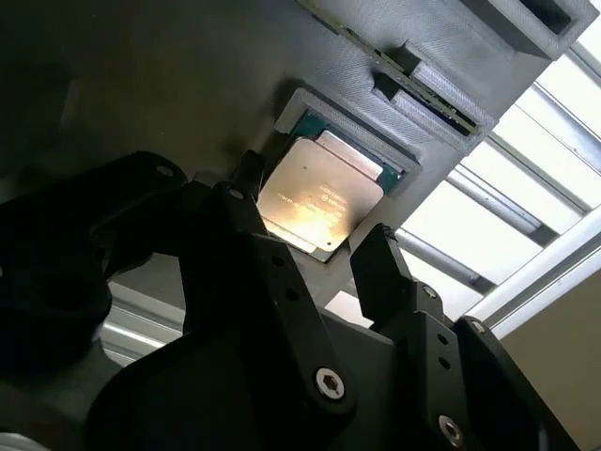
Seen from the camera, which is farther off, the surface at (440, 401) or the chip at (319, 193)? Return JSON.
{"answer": "chip at (319, 193)"}
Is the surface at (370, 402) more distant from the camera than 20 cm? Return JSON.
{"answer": false}
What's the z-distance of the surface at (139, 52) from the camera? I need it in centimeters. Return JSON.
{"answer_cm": 13.0}
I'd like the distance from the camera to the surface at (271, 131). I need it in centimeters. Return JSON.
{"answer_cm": 14.6}
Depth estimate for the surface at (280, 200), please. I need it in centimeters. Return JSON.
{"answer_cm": 14.6}
